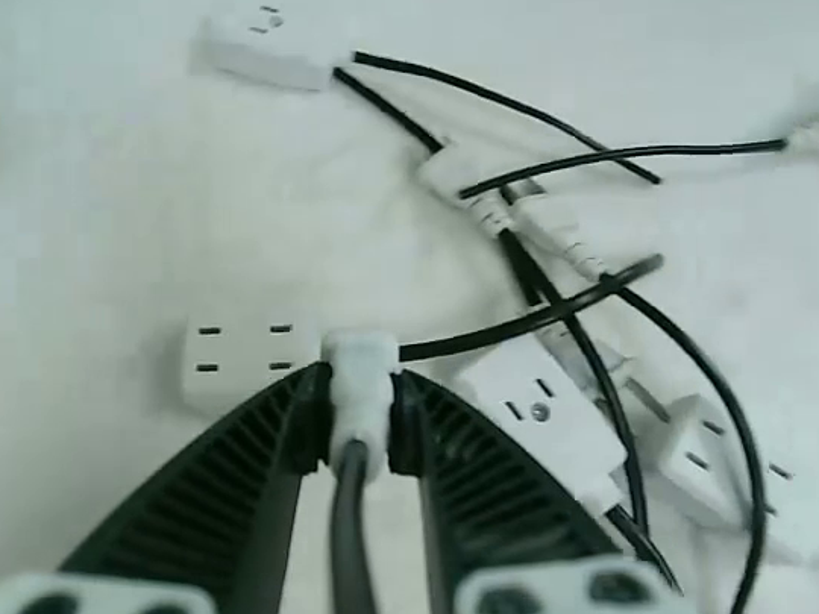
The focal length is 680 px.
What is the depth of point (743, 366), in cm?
23.0
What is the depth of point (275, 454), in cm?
10.7
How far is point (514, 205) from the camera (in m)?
0.242
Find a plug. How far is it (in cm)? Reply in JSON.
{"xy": [517, 384], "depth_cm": 20.3}
